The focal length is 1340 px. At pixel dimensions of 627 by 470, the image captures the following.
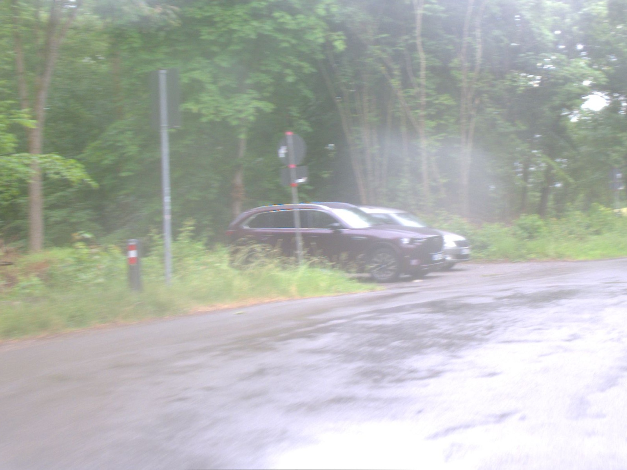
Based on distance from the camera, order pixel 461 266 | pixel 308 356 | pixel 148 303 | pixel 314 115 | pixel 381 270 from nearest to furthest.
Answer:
1. pixel 308 356
2. pixel 148 303
3. pixel 381 270
4. pixel 461 266
5. pixel 314 115

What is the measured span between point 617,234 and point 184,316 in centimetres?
2857

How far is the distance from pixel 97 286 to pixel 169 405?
8209mm

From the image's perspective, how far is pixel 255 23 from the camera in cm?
4188

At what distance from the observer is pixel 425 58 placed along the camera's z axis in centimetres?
5115

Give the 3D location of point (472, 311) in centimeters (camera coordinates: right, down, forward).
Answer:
(206, 98, 1739)

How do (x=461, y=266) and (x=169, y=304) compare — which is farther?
(x=461, y=266)

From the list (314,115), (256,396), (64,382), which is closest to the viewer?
(256,396)

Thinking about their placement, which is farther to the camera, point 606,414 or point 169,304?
point 169,304

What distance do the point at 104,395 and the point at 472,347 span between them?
15.2 ft

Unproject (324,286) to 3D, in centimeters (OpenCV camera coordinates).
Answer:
(18, 84, 2223)

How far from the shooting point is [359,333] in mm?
14515

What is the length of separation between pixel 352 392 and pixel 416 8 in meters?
44.8

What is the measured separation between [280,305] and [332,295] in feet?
8.13

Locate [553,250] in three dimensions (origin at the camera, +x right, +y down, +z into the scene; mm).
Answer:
(6563, 410, 36908)

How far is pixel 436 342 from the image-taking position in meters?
13.5

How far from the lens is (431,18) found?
4412 cm

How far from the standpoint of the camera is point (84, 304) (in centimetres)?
1662

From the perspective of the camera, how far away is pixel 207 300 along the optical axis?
62.6 ft

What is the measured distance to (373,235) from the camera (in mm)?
28621

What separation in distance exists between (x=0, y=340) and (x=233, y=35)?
28.7 meters

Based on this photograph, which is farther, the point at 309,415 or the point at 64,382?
the point at 64,382

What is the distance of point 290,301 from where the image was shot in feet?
66.8
